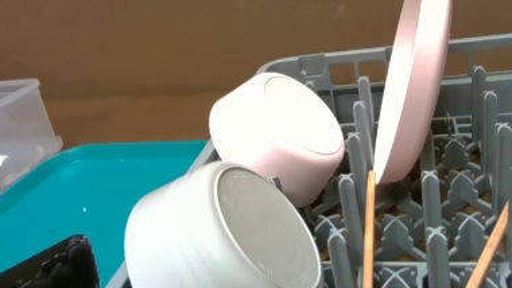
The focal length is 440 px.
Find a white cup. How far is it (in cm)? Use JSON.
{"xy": [221, 256], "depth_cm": 19.8}
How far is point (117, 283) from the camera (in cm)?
22.0
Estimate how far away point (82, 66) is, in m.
0.80
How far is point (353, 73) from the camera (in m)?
0.49
